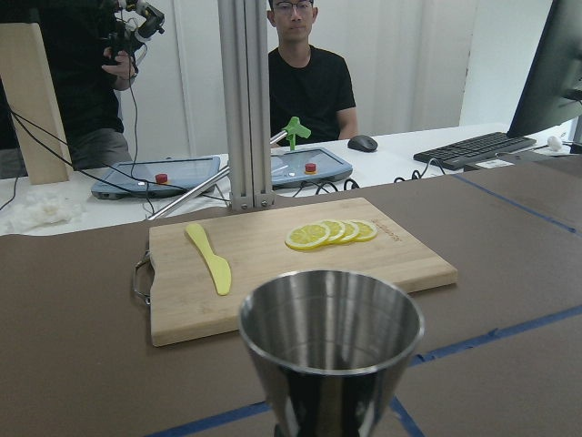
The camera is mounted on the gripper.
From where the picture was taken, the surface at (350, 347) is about 14 cm away.
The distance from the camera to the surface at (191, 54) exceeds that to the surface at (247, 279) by 188 cm.
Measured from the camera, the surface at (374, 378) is 10 cm away.
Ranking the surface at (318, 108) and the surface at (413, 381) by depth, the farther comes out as the surface at (318, 108).
